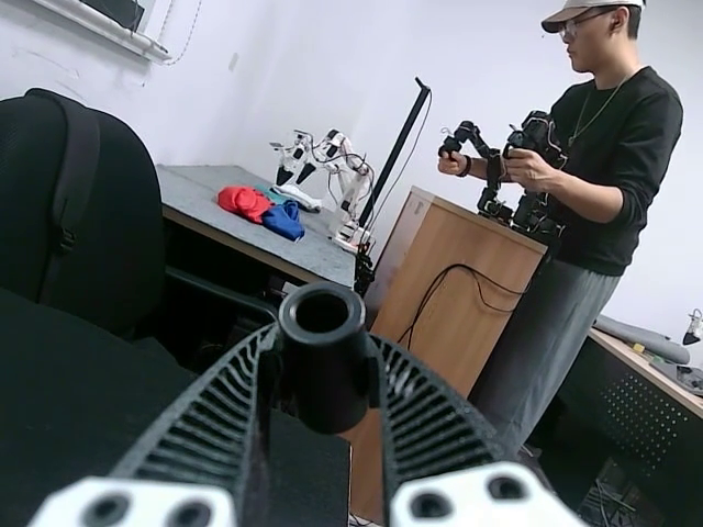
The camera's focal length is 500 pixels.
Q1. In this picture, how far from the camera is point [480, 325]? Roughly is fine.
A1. 1.5 meters.

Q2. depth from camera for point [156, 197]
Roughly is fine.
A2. 1.0 meters.

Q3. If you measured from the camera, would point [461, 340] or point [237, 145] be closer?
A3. Point [461, 340].

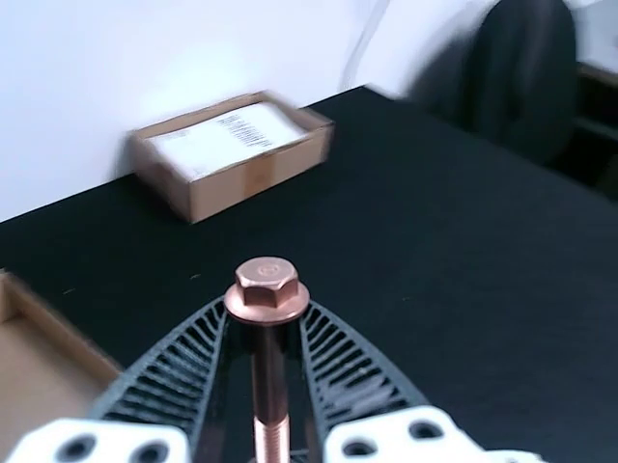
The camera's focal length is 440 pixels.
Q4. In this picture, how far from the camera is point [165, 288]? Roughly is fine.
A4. 0.4 meters.

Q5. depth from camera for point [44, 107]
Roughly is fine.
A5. 0.4 meters.

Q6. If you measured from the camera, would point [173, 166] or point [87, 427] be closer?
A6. Point [87, 427].

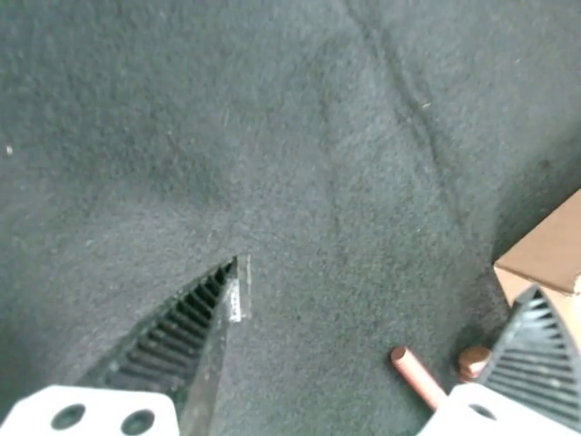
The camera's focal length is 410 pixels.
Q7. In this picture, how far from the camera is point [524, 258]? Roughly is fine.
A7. 0.2 meters.

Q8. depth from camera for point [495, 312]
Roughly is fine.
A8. 0.2 meters.

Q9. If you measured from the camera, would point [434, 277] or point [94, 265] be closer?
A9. Point [94, 265].

